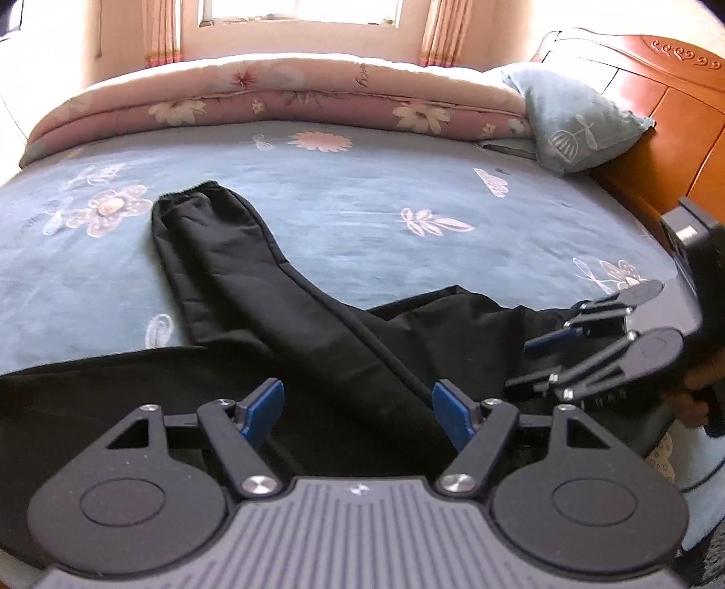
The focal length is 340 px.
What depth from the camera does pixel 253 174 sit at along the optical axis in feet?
1.77

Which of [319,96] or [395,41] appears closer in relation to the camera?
[319,96]

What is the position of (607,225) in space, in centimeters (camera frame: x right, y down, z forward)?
(57.3, -18.2, 60.0)

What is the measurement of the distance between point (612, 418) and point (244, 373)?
0.35 m

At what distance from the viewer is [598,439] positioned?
0.07 metres

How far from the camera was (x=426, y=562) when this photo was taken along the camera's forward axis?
0.132 feet

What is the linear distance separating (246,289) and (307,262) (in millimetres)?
103

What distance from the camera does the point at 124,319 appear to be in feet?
0.94

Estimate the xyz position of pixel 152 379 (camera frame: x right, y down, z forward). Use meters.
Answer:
(-0.169, 0.062, 0.237)

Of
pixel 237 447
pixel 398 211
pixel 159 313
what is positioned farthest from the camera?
pixel 398 211

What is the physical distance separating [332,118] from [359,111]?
0.247 feet

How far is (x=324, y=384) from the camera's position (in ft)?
0.77

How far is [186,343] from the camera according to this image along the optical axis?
0.28m

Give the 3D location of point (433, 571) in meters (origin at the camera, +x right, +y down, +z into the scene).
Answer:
(0.012, 0.040, 0.038)

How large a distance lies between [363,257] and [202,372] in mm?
228

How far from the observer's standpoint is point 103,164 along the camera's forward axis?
1.861 ft

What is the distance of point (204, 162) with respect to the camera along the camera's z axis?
22.42 inches

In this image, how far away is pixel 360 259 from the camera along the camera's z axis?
1.293ft

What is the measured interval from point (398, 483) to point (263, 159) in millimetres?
646

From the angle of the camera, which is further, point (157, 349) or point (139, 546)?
point (157, 349)

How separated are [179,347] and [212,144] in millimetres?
583

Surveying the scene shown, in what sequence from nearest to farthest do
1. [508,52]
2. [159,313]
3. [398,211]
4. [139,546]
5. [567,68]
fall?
[139,546] < [159,313] < [398,211] < [567,68] < [508,52]

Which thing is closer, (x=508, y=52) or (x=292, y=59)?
(x=292, y=59)
